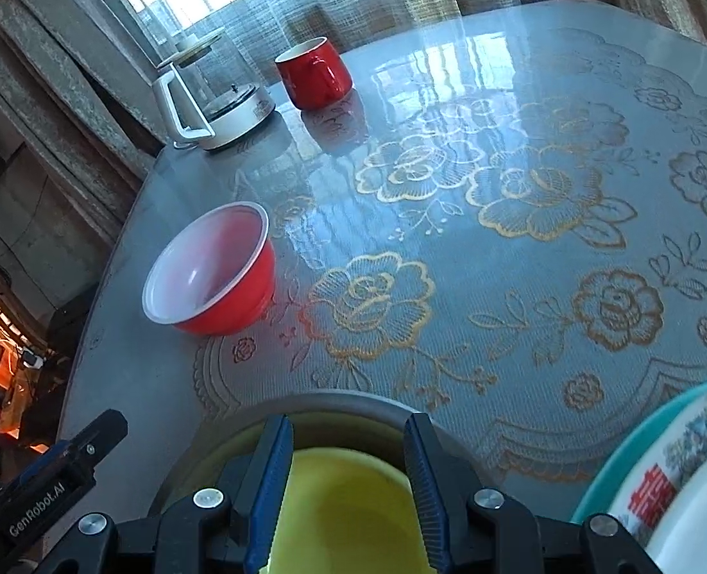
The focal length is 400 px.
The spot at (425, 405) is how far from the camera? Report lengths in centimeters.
20.0 centimeters
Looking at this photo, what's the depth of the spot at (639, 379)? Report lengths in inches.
6.3 inches
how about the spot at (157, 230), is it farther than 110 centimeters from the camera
nope
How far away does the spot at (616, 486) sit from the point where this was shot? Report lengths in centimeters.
12.4 centimeters
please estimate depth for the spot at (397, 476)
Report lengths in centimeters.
14.1 centimeters
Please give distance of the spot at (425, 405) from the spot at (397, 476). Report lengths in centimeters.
6.4 centimeters
